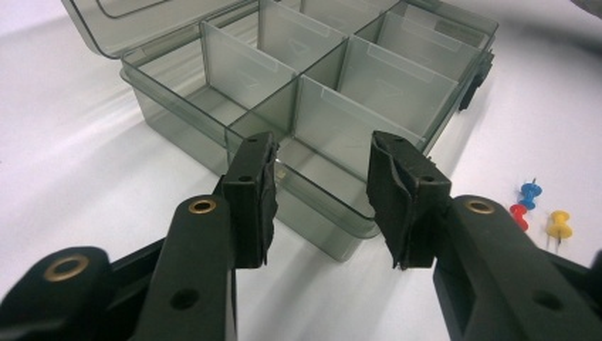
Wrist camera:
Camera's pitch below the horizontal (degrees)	51 degrees
